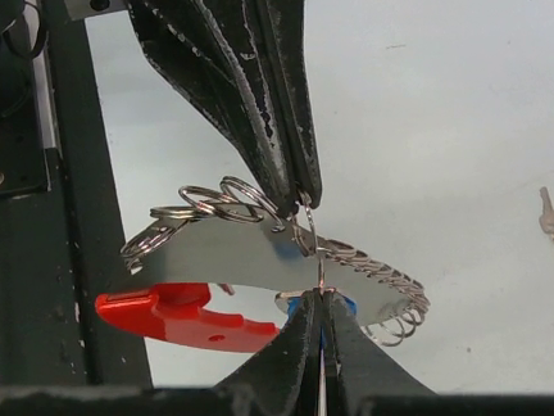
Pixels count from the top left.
| pixel x=459, y=12 to pixel x=210, y=75 straight line (millimetres) | 526 |
| pixel x=531, y=118 camera range (millimetres) | 519 |
| Euclidean pixel x=98, y=50–pixel x=531, y=118 (millimetres) | 446 |
| lens-to-pixel x=210, y=75 distance (millimetres) | 158 |
